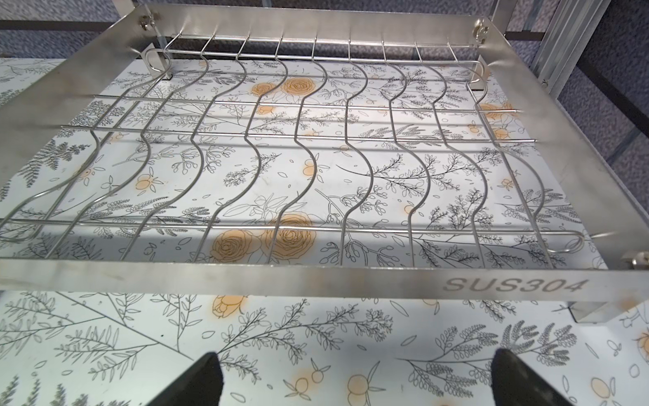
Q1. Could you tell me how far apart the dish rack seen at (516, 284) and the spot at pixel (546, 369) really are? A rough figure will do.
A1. Approximately 0.06 metres.

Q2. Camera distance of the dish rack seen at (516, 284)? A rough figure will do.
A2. 0.12 metres or so.

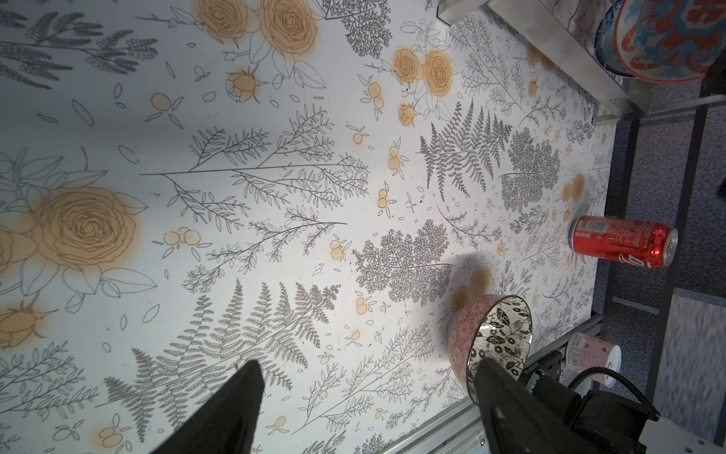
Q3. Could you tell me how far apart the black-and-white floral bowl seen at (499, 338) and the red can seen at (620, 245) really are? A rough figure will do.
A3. Approximately 0.25 metres.

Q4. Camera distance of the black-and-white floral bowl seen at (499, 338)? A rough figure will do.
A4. 0.33 metres or so.

